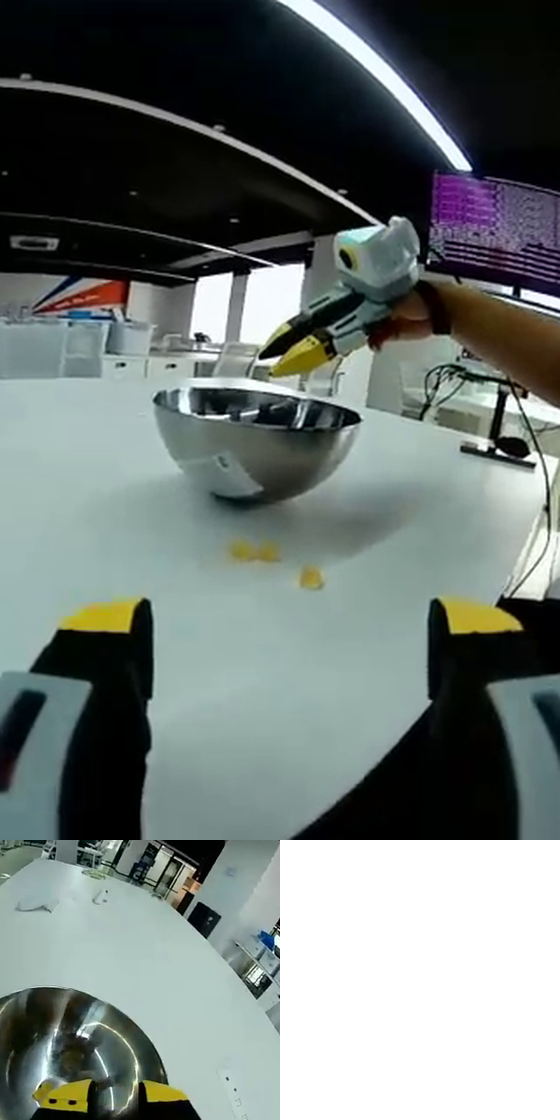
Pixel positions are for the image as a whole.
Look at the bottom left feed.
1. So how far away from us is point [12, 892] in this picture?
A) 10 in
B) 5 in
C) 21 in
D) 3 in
C)
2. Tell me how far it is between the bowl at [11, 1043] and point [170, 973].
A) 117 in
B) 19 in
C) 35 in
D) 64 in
B)
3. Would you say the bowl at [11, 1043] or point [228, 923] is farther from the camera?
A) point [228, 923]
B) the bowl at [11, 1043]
A)
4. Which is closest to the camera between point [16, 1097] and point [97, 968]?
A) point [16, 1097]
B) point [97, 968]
A)
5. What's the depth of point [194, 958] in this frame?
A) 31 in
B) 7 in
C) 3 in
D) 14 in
A)
